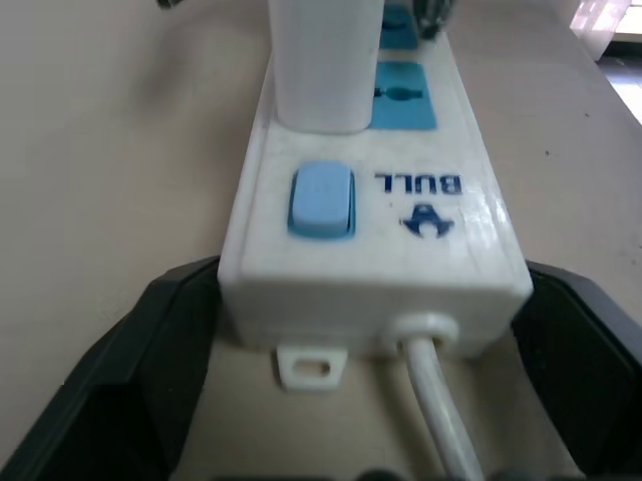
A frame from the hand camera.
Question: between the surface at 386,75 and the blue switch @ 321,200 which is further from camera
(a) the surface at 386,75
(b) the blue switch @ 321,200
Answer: (a)

